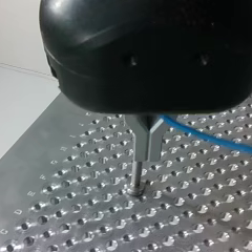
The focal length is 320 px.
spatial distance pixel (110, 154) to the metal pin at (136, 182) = 52 mm
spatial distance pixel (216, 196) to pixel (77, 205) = 125 mm
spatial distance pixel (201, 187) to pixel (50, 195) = 137 mm
